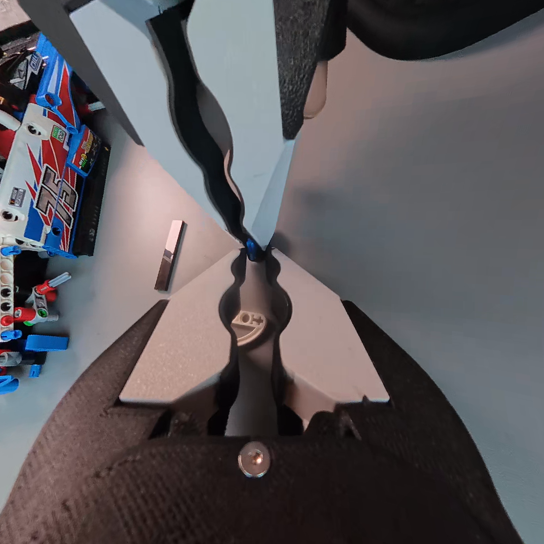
Prompt: The surface at (232, 46) or the surface at (146, 275): which one is nearer the camera?
Response: The surface at (232, 46)

Prompt: The surface at (87, 56) closer than 3.5 centimetres to the lens? Answer yes or no.
Response: No

Prompt: Could you estimate how far the surface at (388, 322) is from the camera? Round it. Say it as you would aloud.
Response: Thirteen centimetres

Prompt: Is the distance from the camera to the surface at (127, 353) greater than the distance to the surface at (433, 0)? Answer yes or no.
Response: No

Prompt: Give me the range from the camera to the surface at (265, 160). Round it. Say it as you would aloud.
Response: Nine centimetres

